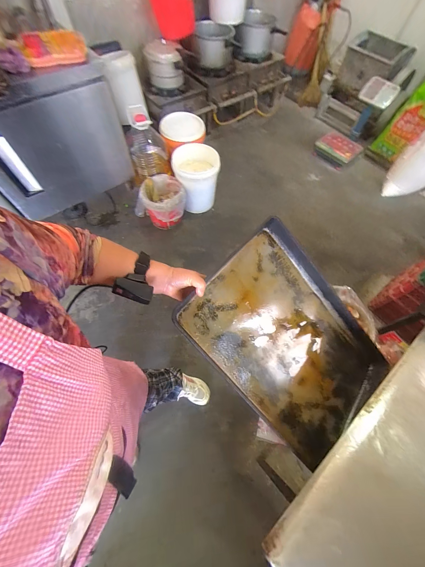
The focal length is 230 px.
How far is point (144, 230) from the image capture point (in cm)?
166.9

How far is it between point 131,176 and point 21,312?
1.60m

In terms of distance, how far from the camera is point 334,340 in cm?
68.5

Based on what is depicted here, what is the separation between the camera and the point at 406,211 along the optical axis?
1.86 m

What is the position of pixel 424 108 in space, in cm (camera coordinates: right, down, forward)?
(155.6, -127.8, 167.6)

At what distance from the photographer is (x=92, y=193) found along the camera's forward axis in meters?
1.58

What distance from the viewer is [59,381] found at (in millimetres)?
227

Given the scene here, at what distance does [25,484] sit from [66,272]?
0.22 metres

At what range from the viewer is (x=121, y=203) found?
5.623 ft

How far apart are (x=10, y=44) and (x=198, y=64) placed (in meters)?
1.26

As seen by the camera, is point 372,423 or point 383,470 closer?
point 383,470

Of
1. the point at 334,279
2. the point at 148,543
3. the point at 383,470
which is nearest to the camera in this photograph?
the point at 383,470

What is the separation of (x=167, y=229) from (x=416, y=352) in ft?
4.75

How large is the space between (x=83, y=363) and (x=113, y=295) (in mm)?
1222

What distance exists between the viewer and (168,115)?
1605 mm

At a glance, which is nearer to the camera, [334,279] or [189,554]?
[189,554]

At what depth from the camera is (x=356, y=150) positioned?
2.08 metres

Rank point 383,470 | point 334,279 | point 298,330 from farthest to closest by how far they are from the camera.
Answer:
point 334,279 → point 298,330 → point 383,470

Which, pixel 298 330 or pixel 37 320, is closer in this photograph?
pixel 37 320

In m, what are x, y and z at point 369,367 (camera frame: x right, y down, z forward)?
(0.494, 0.263, 0.720)

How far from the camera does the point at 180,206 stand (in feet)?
4.71

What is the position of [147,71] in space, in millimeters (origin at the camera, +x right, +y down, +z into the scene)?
(-433, -1417, 1532)

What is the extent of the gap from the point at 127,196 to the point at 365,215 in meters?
1.89
